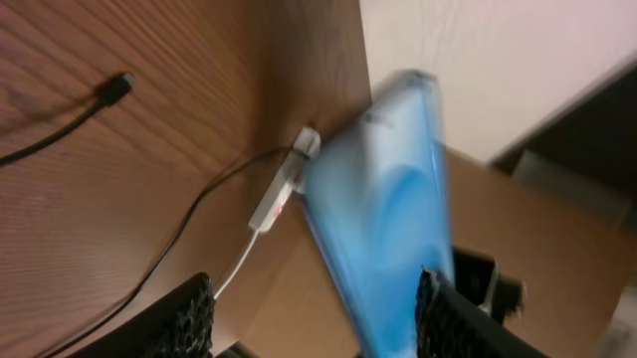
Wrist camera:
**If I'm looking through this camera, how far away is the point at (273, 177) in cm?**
Approx. 57.5 centimetres

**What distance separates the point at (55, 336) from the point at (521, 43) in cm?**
Approx. 62.7 centimetres

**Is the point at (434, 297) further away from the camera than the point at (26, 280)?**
Nope

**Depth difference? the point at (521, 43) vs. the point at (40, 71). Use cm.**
Approx. 23.6 centimetres

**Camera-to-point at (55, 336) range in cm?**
Approx. 30.5 centimetres

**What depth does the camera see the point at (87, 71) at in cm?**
Approx. 21.2 centimetres

